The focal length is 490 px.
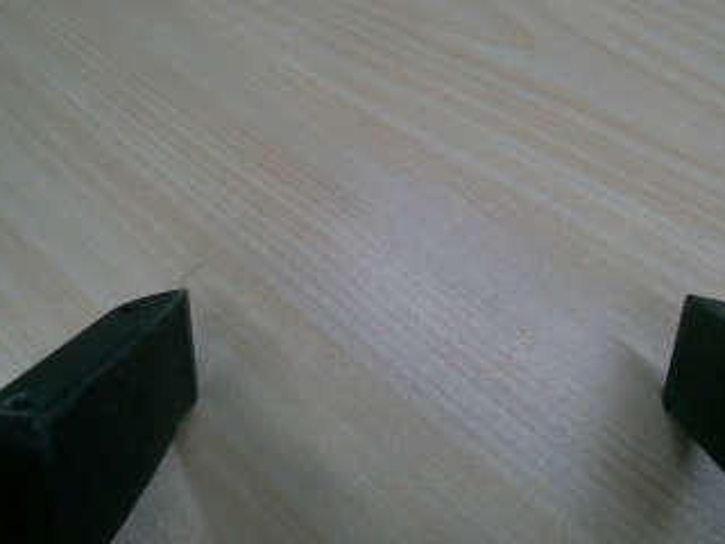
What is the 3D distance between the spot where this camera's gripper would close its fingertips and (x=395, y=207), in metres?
0.03

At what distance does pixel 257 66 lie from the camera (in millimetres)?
142

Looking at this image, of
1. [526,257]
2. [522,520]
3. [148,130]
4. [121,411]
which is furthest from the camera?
[148,130]

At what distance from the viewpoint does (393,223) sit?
117 mm

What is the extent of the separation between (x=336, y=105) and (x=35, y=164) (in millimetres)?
80

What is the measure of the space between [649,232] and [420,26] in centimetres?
8.9

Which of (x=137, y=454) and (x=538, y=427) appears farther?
(x=538, y=427)

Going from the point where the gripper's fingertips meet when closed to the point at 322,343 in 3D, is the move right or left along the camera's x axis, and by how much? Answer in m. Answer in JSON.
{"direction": "left", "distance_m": 0.021}

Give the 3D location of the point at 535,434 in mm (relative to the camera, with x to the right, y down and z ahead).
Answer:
(34, 31, 94)

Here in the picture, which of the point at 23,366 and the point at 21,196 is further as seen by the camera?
the point at 21,196

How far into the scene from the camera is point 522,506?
3.49 inches

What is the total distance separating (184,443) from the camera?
0.316 feet

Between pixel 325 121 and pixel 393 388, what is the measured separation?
0.241ft

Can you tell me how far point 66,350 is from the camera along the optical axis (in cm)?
6.8

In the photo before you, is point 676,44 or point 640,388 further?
point 676,44

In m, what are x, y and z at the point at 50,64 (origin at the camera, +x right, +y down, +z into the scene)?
(-0.091, -0.061, 0.146)

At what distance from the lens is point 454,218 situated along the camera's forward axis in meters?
0.12

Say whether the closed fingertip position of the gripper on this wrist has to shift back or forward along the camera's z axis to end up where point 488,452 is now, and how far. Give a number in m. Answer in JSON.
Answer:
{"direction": "back", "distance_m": 0.019}

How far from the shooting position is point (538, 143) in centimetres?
12.6

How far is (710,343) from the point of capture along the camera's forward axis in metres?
0.07

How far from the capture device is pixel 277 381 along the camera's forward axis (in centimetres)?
10.1

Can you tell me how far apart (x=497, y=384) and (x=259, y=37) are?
0.394 ft

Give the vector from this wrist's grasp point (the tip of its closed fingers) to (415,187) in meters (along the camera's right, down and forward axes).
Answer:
(0.000, -0.029, 0.009)

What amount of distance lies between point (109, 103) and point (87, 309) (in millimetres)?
62

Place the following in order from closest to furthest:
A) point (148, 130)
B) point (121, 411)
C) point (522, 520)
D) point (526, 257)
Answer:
1. point (121, 411)
2. point (522, 520)
3. point (526, 257)
4. point (148, 130)

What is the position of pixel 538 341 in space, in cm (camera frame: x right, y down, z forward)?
(3.7, 1.5, 10.2)

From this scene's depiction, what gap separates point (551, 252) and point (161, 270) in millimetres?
89
